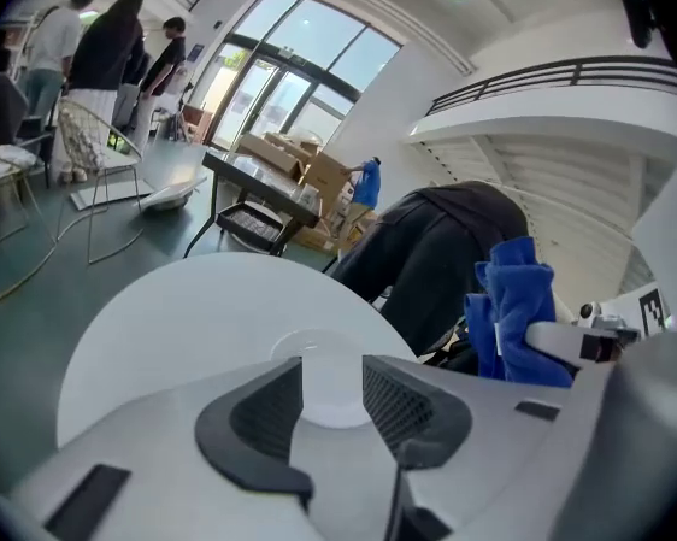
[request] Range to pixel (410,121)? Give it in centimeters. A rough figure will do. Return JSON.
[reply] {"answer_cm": 325}
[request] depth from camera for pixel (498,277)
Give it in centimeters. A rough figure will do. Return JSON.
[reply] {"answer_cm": 13}
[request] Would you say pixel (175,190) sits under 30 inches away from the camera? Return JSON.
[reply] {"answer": false}
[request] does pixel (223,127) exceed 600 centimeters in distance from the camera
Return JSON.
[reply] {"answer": false}
